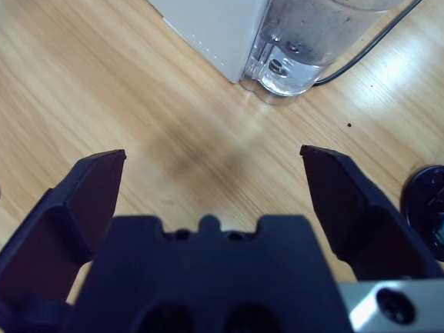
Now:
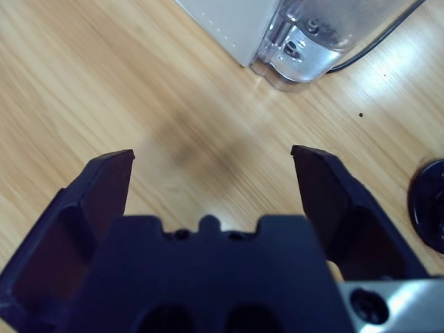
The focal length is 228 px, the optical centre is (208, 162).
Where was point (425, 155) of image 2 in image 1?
[416, 162]
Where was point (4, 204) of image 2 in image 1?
[7, 219]
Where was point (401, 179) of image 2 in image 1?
[392, 187]
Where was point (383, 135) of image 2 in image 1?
[373, 144]
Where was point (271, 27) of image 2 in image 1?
[254, 46]
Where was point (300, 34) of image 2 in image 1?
[281, 53]
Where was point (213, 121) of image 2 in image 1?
[205, 136]
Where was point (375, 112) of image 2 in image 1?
[363, 122]
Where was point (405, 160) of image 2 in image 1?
[396, 168]
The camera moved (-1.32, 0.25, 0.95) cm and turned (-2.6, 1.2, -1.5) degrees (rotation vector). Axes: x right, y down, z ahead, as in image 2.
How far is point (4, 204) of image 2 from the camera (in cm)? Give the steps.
In image 1: (7, 219)
Lens distortion: small
Without the rotation = (7, 219) rotated by (2.6, -1.2, 1.5) degrees = (-1, 204)
Shift in x = -1 - 4 = -5 px, too small to triangulate
Depth by eye ~ 22.2 cm
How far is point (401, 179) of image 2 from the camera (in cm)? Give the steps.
In image 1: (392, 187)
Lens distortion: small
Without the rotation = (392, 187) rotated by (2.6, -1.2, 1.5) degrees = (383, 181)
Shift in x = 383 - 401 = -18 px
Pixels from centre = 383 - 208 = 175 px
Depth = (focal length * move right - pixels from centre * move ahead) / shift = (228 * (-1.32) - 175 * 0.95) / (-18) = (-300.96 - 166.25) / (-18) = -467.21 / (-18) = 26.0 cm
